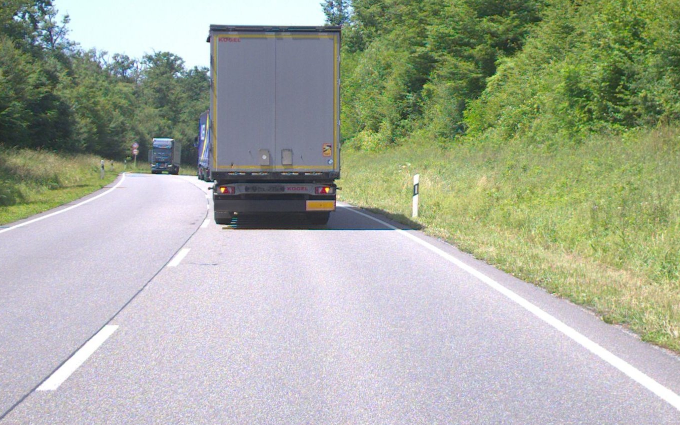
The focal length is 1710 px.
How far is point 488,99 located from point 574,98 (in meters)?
17.7

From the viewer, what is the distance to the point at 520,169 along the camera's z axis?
52466 millimetres

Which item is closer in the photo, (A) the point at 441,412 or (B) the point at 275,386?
(A) the point at 441,412

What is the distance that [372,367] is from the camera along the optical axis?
12.0m

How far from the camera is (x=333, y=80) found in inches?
1285

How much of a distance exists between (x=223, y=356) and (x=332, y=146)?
20.1 m

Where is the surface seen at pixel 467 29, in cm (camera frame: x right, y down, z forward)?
(586, -838, 7899)

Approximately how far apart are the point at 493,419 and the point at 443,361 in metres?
2.79

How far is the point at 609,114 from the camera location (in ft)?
175

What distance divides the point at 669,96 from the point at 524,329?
29.9 meters

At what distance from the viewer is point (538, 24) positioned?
77.9 m

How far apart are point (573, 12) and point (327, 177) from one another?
36271 mm

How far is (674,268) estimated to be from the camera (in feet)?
69.6

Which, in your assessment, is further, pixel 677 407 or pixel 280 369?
pixel 280 369

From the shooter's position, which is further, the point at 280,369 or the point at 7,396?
the point at 280,369

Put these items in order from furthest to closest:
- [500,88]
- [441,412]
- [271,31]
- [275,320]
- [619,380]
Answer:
[500,88] → [271,31] → [275,320] → [619,380] → [441,412]

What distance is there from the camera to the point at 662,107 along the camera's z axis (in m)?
44.1

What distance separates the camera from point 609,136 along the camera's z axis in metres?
50.8

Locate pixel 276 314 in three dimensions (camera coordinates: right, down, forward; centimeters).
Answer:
(-59, 94, 1601)

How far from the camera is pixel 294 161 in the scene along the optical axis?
32623 mm

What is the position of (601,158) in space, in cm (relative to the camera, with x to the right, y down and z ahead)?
(676, -139, 4431)

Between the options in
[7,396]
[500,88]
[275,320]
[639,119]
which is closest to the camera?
[7,396]

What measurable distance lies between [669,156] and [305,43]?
31.1 feet
